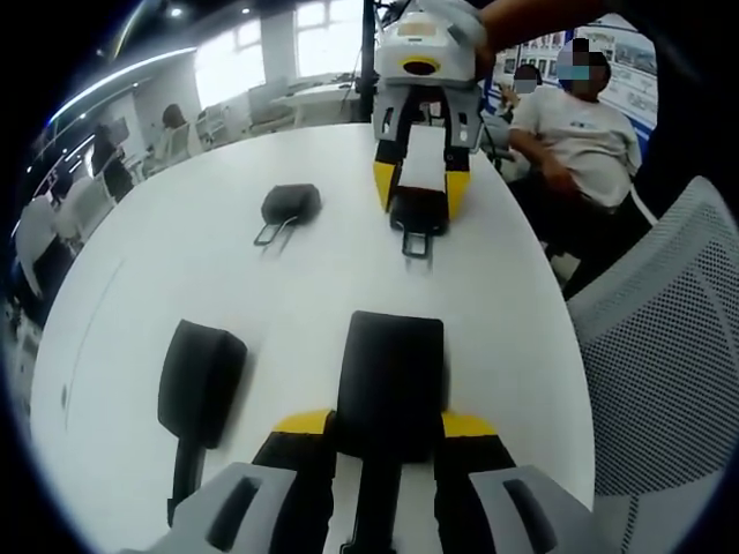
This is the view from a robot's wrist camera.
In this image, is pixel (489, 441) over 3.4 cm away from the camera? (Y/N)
Y
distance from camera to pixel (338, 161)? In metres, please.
Looks like 0.312 m.
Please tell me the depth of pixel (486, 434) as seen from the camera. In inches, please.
Maybe 3.1 in.
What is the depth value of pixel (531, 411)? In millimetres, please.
115 mm, roughly.
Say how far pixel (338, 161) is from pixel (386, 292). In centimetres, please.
approx 25.1 cm
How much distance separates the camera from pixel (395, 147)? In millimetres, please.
The depth is 195 mm.
